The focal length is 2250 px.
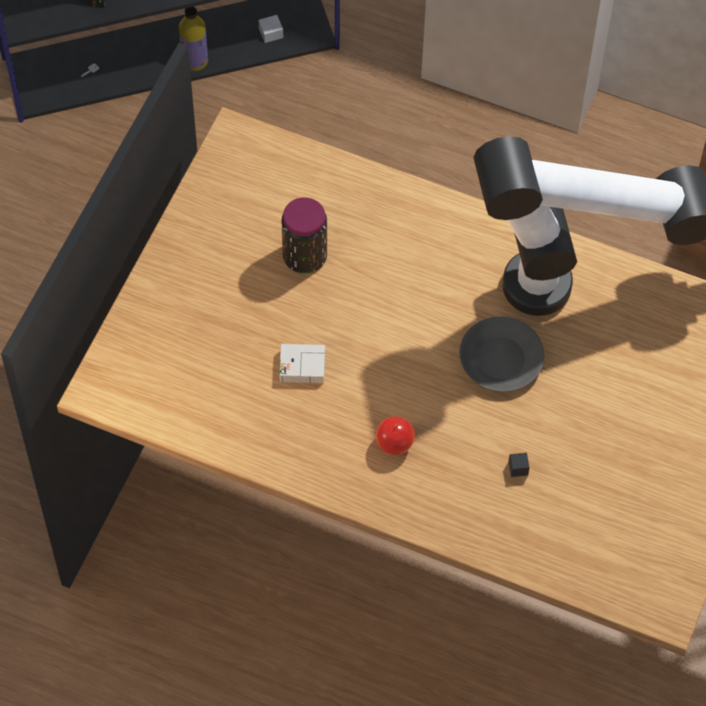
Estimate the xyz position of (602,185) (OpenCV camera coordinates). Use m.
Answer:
(0.443, -0.298, 3.997)

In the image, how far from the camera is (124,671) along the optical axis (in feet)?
16.001

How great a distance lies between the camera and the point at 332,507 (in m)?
4.070

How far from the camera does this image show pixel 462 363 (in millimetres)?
4192

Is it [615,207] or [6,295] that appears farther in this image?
[6,295]

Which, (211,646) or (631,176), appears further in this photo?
(211,646)

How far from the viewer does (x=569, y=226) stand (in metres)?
5.439

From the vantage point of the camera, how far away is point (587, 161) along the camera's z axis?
5531 millimetres

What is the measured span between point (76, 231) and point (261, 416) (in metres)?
0.485

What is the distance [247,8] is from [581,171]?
194.9 centimetres

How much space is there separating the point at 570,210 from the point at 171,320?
1513mm

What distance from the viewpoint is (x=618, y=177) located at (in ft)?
13.205

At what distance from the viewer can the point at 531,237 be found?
406.1 cm

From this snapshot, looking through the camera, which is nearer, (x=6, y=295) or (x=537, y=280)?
(x=537, y=280)

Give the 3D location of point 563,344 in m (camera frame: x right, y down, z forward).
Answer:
(0.396, -0.015, 4.238)

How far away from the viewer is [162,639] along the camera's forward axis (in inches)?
193.44

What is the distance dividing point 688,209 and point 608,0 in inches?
50.42
